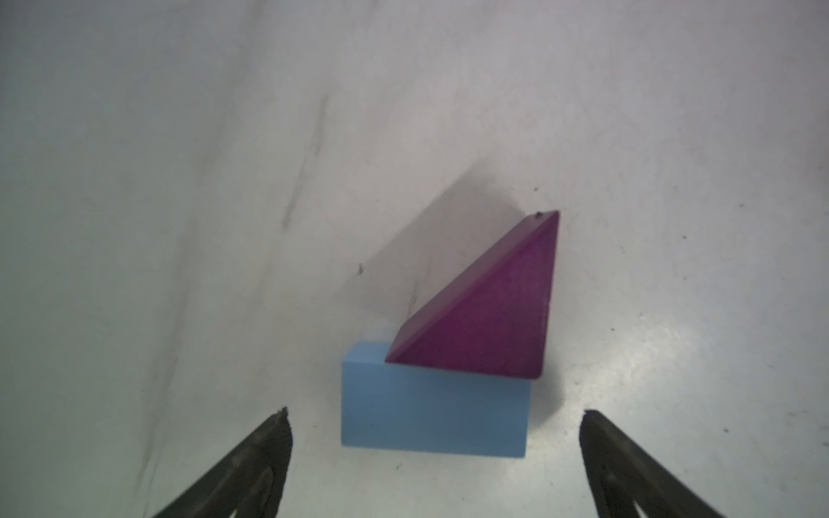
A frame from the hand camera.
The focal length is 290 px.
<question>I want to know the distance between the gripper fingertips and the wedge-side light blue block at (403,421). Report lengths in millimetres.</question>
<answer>10 mm</answer>
